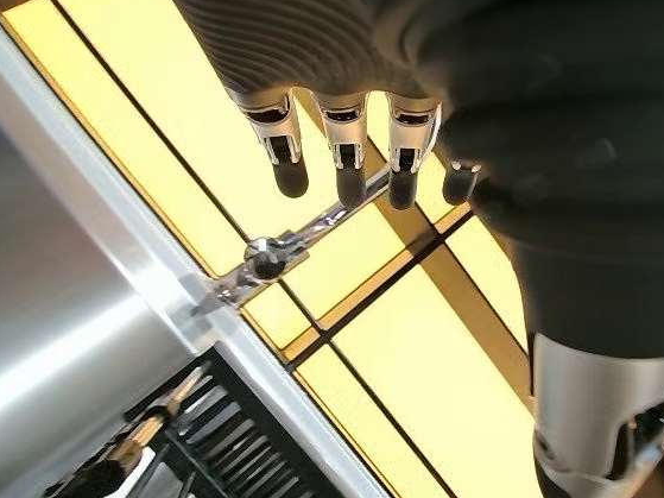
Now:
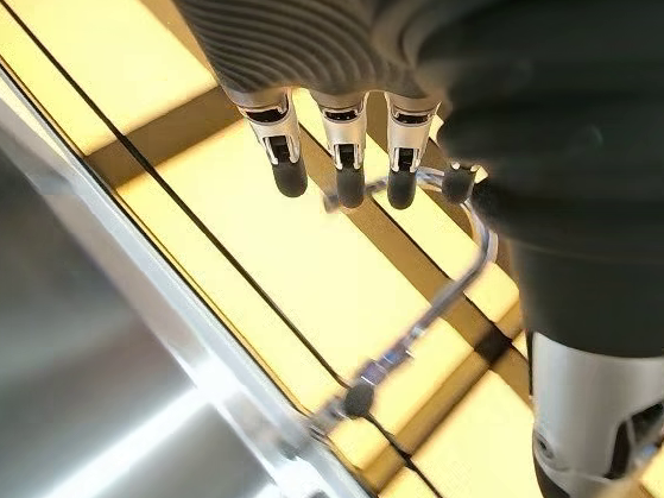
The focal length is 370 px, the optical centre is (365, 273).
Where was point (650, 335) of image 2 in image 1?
on the gripper
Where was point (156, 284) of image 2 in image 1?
[39, 112]
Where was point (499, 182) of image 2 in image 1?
on the gripper
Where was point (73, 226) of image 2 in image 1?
out of view
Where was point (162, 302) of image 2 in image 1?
[45, 133]
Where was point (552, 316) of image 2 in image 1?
on the gripper
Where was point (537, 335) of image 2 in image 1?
on the gripper
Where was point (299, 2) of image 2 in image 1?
on the gripper
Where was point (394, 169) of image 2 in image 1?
on the gripper
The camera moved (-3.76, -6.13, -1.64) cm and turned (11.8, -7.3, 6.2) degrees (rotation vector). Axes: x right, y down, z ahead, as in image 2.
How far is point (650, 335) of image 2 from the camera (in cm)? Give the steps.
Match in image 1: it moves with the camera, so can't triangulate
Estimated depth ~ 6.5 cm
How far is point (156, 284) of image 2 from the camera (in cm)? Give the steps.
Match in image 1: (39, 112)
Lens distortion: small
With the camera's turn undone = (39, 112) rotated by (-11.8, 7.3, -6.2) degrees = (119, 235)
Parallax in y = 235 - 284 = -49 px
Pixels from centre = 235 - 273 = -38 px
Depth = (focal length * move down - pixels from centre * move ahead) / parallax = (370 * (-6.13) - (-38) * (-1.64)) / (-49) = (-2268.1 - 62.32) / (-49) = -2330.42 / (-49) = 47.6 cm
